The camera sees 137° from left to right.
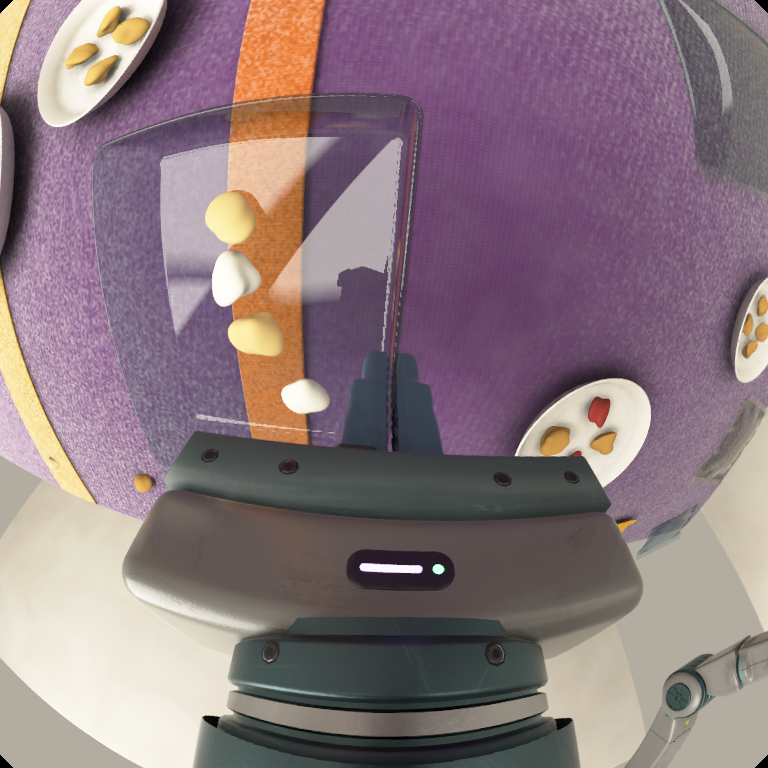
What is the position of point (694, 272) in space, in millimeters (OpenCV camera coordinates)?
(313, -113, 202)

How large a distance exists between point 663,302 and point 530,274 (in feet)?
0.52

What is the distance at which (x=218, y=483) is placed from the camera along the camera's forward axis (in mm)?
63

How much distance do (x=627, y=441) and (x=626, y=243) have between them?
219 mm

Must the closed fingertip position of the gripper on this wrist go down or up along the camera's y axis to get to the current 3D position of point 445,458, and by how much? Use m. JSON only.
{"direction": "down", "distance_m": 0.026}

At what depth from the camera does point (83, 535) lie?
3.693ft

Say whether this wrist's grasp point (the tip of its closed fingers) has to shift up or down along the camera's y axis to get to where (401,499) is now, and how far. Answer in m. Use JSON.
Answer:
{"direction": "down", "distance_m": 0.032}

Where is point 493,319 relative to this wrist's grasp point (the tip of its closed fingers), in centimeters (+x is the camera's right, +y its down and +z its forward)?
(8.4, -4.4, 7.8)

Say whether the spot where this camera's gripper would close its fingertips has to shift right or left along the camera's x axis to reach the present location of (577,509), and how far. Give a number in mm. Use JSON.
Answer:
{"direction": "right", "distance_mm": 43}

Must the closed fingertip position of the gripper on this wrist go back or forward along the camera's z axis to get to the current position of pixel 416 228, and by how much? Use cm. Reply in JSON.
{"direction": "forward", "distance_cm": 4.5}

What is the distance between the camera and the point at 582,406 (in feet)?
0.91

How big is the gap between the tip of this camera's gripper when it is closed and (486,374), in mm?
135

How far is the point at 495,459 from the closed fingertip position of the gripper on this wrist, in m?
0.09

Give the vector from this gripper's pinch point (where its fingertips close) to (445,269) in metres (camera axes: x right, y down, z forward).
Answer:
(0.042, -0.076, 0.060)

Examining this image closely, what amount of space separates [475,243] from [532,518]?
0.20 metres

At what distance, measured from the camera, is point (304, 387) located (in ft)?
0.56

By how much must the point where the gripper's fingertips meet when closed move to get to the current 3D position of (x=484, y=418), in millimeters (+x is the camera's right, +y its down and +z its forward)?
(92, 40, 128)

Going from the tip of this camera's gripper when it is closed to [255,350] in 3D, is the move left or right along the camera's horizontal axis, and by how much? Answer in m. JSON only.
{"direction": "left", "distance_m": 0.071}

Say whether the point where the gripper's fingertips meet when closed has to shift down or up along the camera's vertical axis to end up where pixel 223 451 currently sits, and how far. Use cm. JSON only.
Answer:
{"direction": "down", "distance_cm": 2.4}

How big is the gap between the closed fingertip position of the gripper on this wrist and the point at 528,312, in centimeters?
14.5
